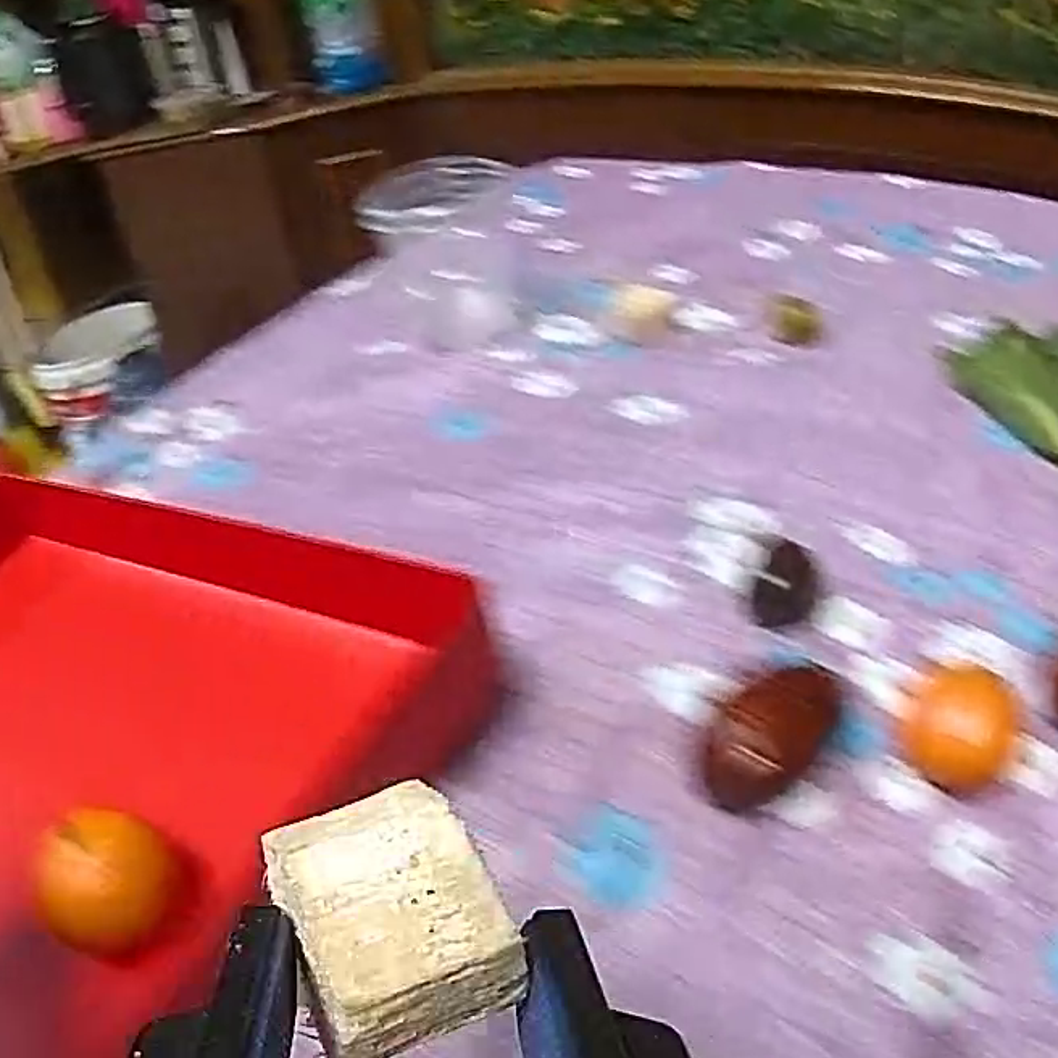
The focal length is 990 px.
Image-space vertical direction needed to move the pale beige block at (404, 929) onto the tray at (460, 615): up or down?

up

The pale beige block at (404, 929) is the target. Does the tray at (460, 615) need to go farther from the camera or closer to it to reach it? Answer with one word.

closer

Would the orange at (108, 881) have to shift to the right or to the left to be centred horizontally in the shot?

right

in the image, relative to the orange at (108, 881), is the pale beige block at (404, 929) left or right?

right

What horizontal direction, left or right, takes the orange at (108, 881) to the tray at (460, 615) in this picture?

right

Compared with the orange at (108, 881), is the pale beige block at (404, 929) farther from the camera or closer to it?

closer

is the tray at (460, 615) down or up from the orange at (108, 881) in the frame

up

